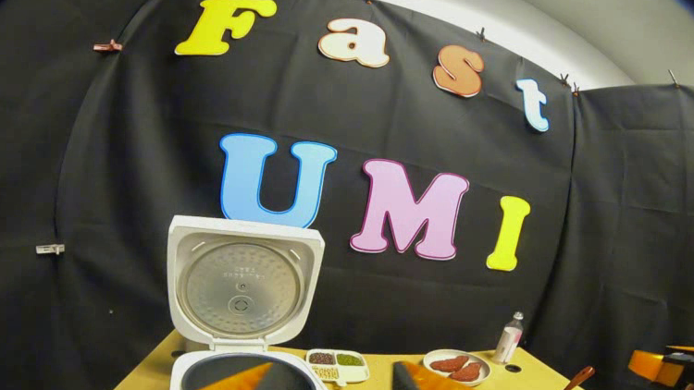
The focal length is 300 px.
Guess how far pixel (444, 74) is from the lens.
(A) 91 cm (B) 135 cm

A

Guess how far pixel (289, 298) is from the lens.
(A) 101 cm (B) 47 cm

B

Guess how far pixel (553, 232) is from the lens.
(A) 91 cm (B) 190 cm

A

